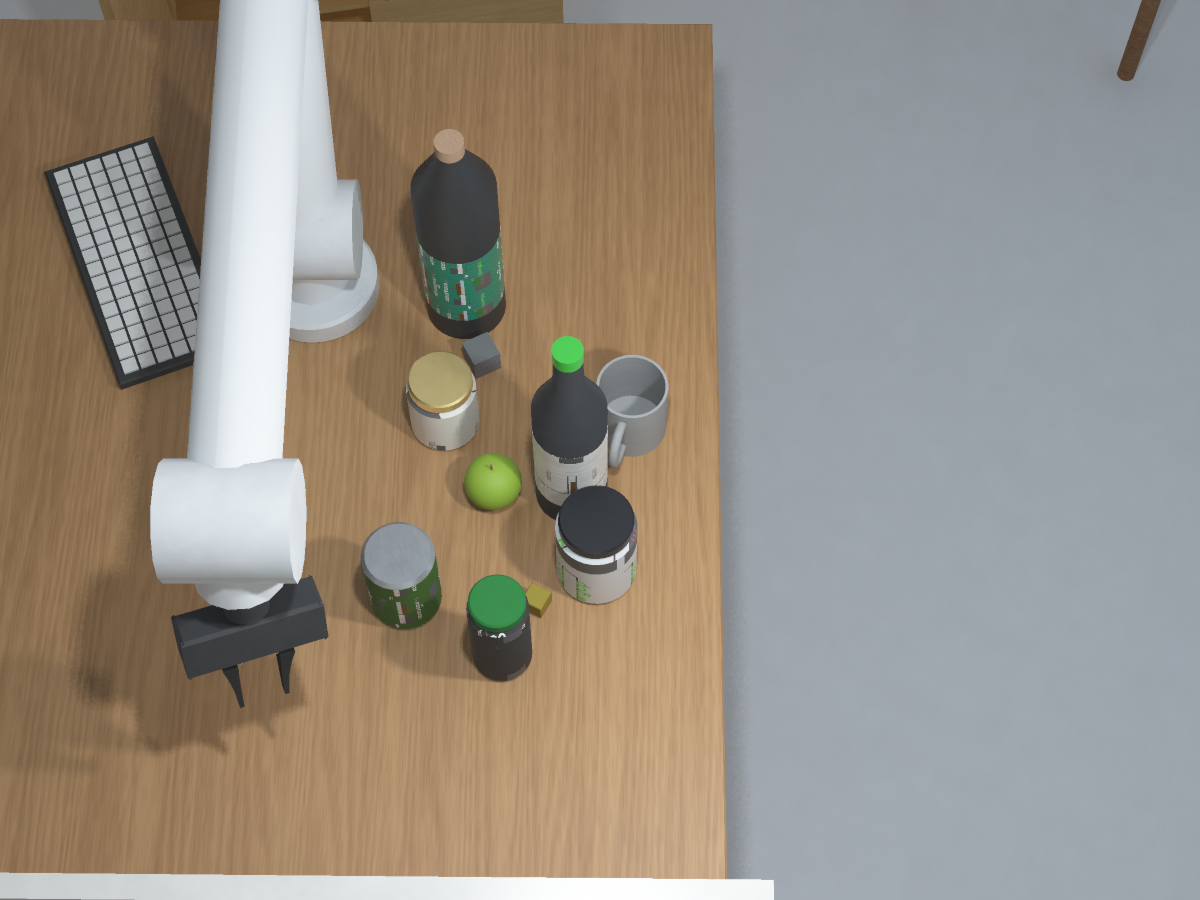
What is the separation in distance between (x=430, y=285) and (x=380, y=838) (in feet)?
1.930

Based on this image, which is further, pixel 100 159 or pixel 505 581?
pixel 100 159

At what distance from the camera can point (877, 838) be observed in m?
2.951

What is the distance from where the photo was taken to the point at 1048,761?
3.001 m

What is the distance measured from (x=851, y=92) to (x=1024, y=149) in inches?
11.45

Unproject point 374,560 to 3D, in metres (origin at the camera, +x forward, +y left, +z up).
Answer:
(2.162, 0.223, -0.109)

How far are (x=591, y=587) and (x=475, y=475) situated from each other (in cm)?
17.4

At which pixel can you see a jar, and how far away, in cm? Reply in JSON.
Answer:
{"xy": [442, 400], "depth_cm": 225.8}

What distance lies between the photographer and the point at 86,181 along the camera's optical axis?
2480mm

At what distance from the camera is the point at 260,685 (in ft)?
7.281

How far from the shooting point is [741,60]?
3547 mm

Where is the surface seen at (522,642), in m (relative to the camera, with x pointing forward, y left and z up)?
(2.152, 0.076, -0.190)

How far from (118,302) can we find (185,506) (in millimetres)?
641

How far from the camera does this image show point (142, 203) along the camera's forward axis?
2467 mm

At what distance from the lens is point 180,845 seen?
2.143m

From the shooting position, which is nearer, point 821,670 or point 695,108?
point 695,108

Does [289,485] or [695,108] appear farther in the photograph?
[695,108]

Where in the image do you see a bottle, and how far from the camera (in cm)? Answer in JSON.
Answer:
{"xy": [568, 429], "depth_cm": 212.6}

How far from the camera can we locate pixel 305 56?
7.010ft
